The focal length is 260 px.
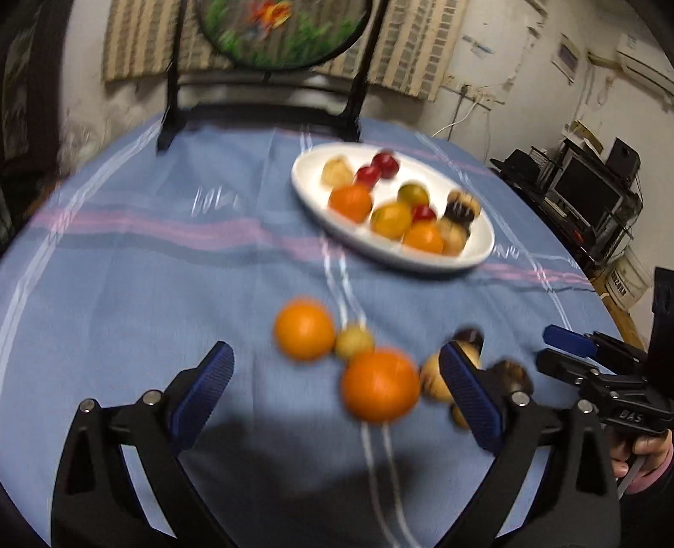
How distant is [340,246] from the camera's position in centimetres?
24.2

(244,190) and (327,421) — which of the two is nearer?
(327,421)

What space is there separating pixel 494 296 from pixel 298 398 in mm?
222

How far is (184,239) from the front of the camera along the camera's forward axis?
0.668 feet

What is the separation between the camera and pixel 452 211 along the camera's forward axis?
250 millimetres

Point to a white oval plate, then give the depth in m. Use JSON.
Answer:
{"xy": [309, 199], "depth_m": 0.230}

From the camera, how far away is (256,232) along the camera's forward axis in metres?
0.223

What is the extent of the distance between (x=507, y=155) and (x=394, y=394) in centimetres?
161.7

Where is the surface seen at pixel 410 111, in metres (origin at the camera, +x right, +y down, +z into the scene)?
(0.337, -0.739, 1.006)

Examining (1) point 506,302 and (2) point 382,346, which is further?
(1) point 506,302

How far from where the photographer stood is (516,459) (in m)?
0.040

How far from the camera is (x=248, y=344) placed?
0.158 metres

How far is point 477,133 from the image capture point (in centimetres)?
109.8

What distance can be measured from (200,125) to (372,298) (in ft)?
1.516

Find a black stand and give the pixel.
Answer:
(284, 31)

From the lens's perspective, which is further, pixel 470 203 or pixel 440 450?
pixel 470 203

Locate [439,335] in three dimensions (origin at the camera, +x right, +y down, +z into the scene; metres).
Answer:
(0.084, 0.051, 0.202)

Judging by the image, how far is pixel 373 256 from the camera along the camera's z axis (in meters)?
0.233

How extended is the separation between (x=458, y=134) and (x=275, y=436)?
4.621ft

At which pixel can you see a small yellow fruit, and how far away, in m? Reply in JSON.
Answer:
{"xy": [353, 341], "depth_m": 0.159}
